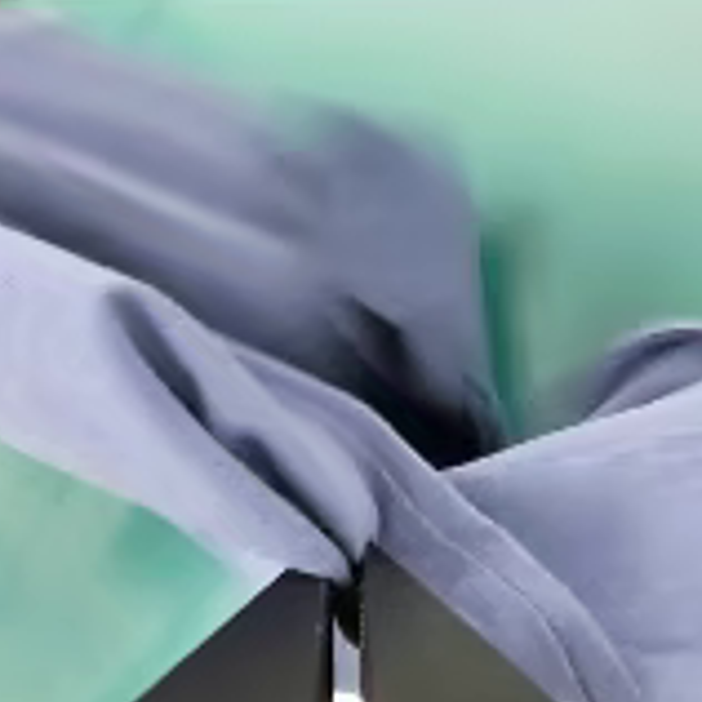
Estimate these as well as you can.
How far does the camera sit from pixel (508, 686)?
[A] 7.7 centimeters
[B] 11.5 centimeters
B

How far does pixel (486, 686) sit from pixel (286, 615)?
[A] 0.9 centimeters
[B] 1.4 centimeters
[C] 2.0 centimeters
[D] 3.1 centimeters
D

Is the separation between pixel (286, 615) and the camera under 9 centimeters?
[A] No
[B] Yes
A

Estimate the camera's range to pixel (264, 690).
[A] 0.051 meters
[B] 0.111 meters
B

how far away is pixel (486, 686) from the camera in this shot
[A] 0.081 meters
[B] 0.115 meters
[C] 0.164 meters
B

